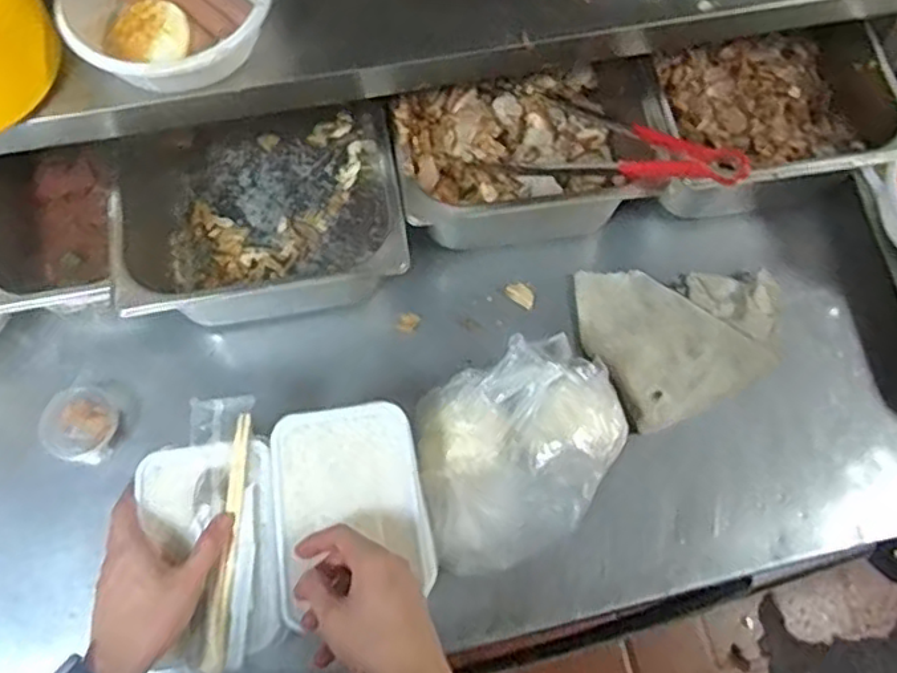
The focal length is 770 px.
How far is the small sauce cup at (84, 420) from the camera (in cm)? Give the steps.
Edge pixels: (38, 423), (121, 423)
True size: about 8.1 cm
Size in the image = 121 - 38 = 83 px
Distance from the camera = focal length * true size / size in the image = 770 * 8.1 / 83 = 75.1 cm
